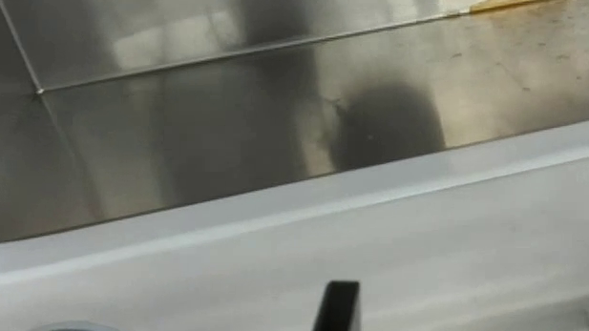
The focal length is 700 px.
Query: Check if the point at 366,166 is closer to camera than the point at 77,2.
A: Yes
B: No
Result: A
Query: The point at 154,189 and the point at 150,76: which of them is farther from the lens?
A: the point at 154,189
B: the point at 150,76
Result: B
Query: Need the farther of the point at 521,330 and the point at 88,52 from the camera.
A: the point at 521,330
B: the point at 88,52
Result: B
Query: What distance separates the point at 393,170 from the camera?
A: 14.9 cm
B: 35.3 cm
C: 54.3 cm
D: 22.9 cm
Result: D
